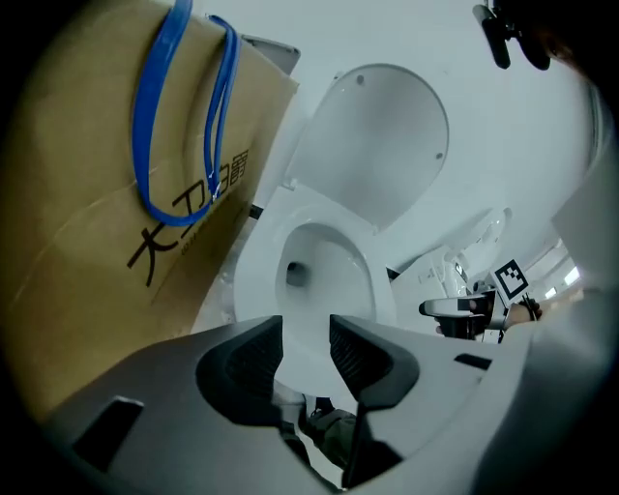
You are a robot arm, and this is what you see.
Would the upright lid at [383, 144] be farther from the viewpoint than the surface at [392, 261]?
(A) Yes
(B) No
(B) No
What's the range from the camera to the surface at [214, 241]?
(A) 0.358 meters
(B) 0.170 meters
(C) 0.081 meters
(A) 0.358 meters
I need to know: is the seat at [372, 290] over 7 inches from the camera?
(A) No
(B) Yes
(B) Yes
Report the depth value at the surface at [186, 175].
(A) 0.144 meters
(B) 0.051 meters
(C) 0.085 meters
(A) 0.144 meters
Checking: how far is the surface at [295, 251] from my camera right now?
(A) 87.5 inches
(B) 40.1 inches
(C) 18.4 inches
(C) 18.4 inches
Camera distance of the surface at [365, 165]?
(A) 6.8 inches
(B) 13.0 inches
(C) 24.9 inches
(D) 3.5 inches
(B) 13.0 inches
